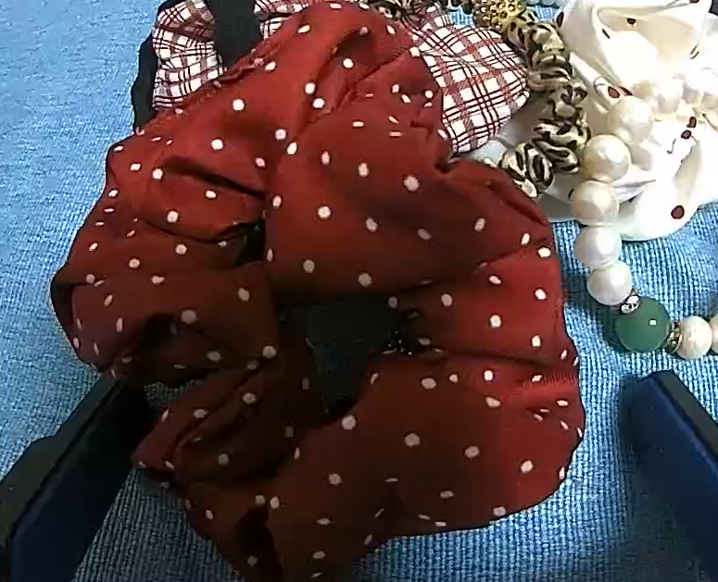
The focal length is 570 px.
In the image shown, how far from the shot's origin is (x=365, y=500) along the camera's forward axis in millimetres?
73

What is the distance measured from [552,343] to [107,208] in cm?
7.2

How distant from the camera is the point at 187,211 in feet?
0.262

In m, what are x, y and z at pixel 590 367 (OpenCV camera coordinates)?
(0.045, 0.016, 0.106)

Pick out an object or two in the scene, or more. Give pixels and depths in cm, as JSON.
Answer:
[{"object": "red scrunchie", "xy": [323, 278], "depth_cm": 7.4}]

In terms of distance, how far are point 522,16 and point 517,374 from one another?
0.262 feet

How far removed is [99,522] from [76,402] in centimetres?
3.1

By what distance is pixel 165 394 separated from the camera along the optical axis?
109 millimetres

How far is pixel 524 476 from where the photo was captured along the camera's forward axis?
0.072 meters

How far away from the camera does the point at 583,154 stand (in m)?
0.098

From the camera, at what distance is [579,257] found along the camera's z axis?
4.08 inches

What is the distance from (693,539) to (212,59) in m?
0.134

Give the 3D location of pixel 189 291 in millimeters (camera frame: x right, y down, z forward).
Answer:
(-23, 1, 76)

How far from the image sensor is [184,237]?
0.263ft

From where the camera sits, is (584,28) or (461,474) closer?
(461,474)

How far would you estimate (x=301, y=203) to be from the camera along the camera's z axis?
74 mm

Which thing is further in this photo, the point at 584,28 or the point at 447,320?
the point at 584,28
